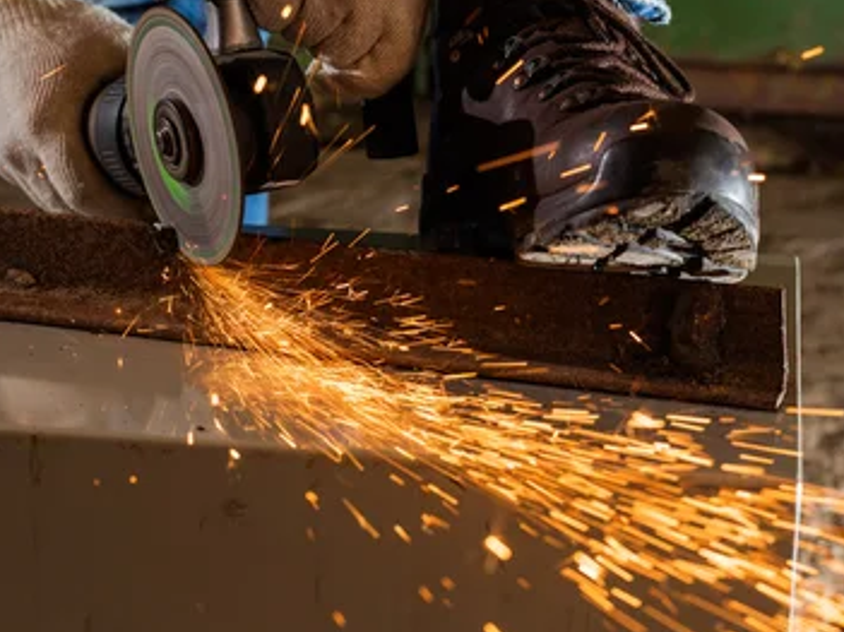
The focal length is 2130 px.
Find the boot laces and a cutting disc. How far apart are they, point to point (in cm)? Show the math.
Boot laces: pixel (585, 27), depth ~ 109.8 cm
Cutting disc: pixel (183, 135), depth ~ 100.9 cm
Difference across the image ~ 20.1 cm
Depth difference = 109.8 - 100.9 = 8.9 cm
Straight-line distance = sqrt(difference across the image**2 + depth difference**2) = sqrt(20.1**2 + 8.9**2) = 22.0 cm
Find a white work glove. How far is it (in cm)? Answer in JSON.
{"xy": [46, 92], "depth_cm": 113.4}
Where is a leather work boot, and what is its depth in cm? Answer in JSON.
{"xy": [571, 123], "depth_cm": 102.5}
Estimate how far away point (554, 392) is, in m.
0.964
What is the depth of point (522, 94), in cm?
107.4
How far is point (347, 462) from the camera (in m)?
0.886
